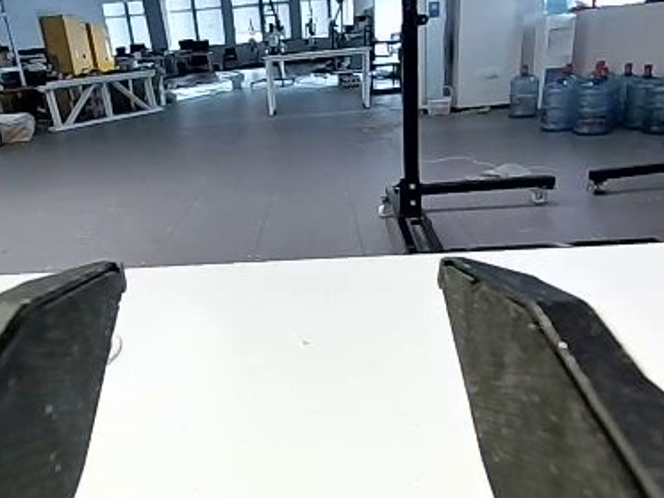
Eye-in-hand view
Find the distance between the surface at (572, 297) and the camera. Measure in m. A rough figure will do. Roughly 0.08 metres.
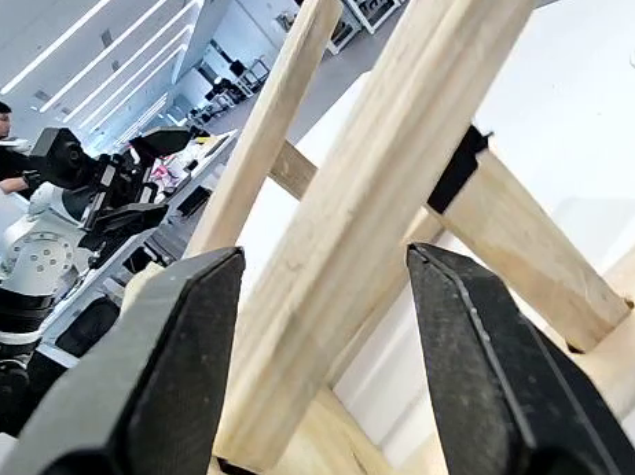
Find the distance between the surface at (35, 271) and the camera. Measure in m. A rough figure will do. Roughly 0.40 metres.
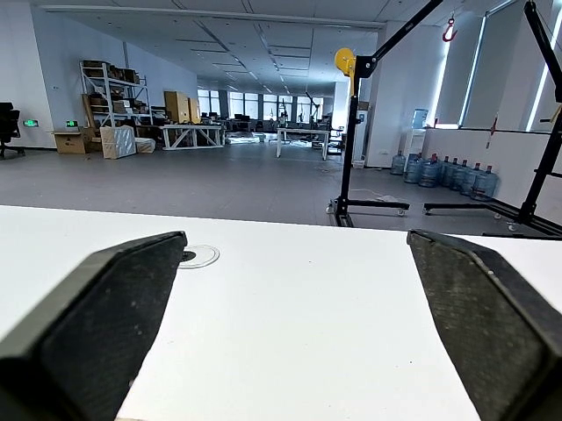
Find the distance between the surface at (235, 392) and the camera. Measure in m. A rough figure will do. Roughly 0.17 metres.
